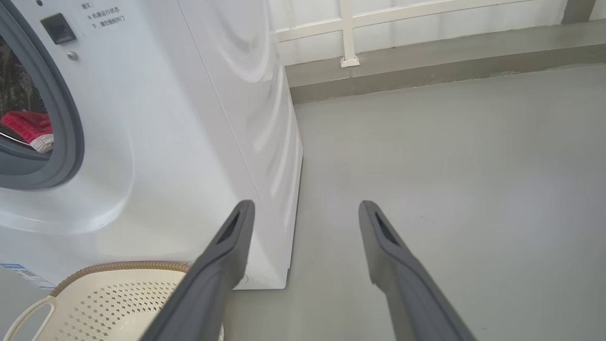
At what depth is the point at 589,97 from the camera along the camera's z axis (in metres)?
0.767

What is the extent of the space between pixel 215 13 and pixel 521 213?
25.23 inches

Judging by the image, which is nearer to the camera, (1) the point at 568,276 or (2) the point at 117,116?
(2) the point at 117,116

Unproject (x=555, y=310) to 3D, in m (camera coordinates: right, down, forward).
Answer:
(0.389, 0.214, 0.384)

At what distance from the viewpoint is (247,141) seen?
1.193 feet

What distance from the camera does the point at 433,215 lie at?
22.32 inches

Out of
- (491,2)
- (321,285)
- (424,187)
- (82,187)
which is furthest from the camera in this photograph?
(491,2)

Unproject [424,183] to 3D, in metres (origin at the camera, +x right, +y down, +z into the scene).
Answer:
(0.293, 0.033, 0.643)

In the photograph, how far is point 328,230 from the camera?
58.7 cm

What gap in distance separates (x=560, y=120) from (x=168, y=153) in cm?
96.1

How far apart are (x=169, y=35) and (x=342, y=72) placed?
3.123 ft

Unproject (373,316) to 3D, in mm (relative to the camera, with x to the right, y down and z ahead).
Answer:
(119, 245, 430)

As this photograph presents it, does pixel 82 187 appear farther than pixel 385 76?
No

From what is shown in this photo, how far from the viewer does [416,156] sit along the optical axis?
72.5 cm

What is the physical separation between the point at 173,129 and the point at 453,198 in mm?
580

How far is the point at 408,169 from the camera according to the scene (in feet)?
2.267

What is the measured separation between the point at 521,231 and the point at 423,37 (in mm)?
933

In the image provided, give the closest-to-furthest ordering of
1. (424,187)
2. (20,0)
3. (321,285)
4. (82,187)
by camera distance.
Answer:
(20,0)
(82,187)
(321,285)
(424,187)

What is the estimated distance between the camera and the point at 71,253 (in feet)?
1.431

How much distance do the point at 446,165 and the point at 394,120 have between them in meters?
0.264

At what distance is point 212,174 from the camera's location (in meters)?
0.294

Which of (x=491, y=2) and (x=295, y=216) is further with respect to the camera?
(x=491, y=2)

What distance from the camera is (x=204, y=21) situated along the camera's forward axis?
11.01 inches
